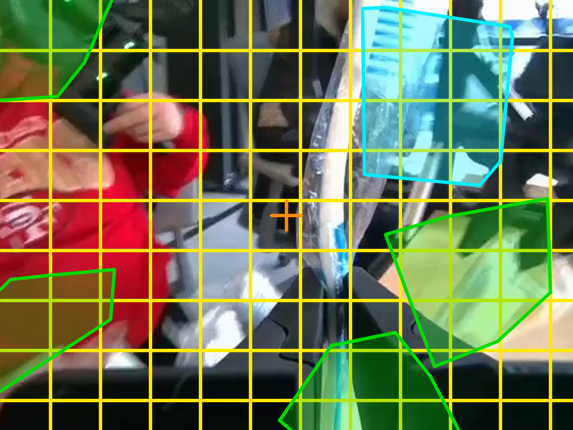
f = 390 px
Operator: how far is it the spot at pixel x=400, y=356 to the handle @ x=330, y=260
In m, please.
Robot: 0.04 m.
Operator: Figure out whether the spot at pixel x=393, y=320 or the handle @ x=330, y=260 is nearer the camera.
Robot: The spot at pixel x=393, y=320.
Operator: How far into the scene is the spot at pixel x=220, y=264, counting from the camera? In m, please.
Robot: 1.96 m.
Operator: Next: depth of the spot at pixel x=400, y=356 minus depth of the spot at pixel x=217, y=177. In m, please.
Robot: -2.75 m.
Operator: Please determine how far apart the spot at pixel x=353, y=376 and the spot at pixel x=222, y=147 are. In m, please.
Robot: 2.69 m.
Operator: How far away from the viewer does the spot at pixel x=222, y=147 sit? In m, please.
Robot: 2.69 m.
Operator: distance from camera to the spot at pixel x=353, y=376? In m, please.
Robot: 0.09 m.
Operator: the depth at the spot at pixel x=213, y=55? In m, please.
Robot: 2.44 m.
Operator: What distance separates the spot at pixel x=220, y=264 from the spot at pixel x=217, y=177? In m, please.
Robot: 1.00 m.
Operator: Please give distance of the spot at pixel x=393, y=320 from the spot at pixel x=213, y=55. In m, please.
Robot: 2.62 m.
